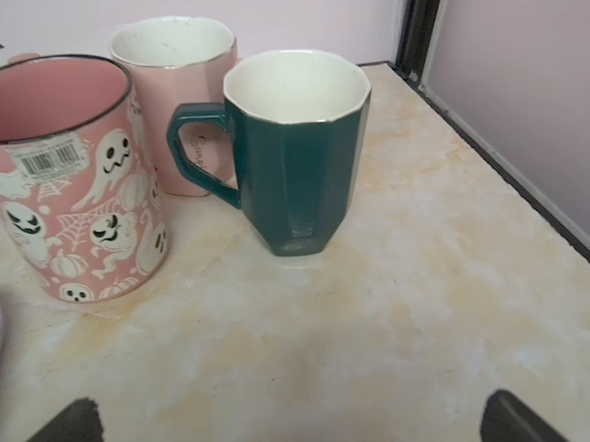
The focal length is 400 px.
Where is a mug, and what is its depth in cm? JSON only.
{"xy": [316, 126], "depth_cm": 21.0}
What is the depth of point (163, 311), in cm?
25.1
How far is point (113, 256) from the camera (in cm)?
23.4
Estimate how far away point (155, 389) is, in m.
0.217
